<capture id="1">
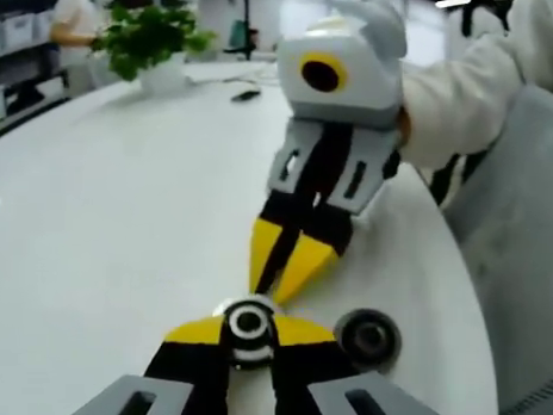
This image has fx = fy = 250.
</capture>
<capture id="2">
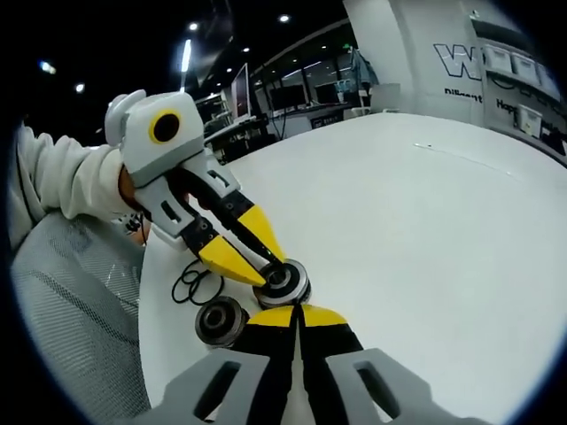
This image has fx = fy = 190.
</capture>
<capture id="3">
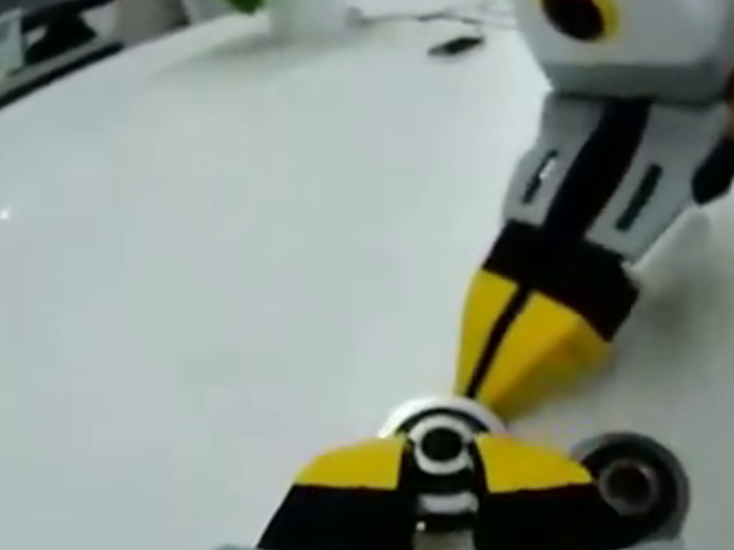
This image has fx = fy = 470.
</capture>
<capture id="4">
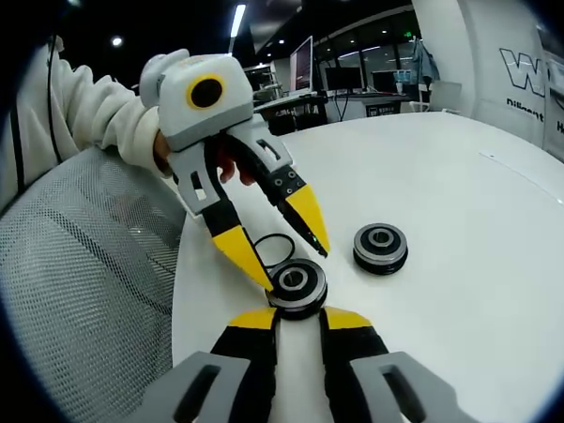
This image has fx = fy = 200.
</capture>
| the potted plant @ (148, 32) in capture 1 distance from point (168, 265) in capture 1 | 634 mm |
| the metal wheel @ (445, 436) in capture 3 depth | 135 mm |
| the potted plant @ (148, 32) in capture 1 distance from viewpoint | 479 mm |
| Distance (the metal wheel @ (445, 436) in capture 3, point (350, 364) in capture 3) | 58 mm |
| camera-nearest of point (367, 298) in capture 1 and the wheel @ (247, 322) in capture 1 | the wheel @ (247, 322) in capture 1 |
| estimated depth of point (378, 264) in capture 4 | 123 mm |
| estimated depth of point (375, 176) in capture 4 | 252 mm |
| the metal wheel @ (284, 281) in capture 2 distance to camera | 126 mm |
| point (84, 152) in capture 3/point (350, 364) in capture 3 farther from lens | point (84, 152) in capture 3 |
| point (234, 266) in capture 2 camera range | 119 mm |
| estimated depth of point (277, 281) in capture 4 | 127 mm |
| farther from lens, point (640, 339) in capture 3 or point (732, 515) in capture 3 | point (640, 339) in capture 3 |
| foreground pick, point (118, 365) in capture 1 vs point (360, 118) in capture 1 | point (118, 365) in capture 1 |
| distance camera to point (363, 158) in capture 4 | 315 mm |
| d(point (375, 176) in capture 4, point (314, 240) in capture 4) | 174 mm |
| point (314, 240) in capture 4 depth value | 133 mm |
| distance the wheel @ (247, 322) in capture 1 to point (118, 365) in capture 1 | 82 mm |
